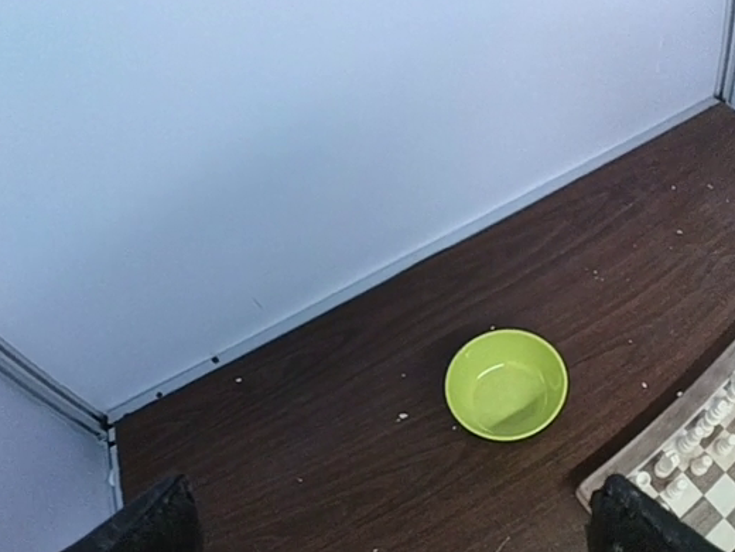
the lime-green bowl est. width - 11.4 cm.
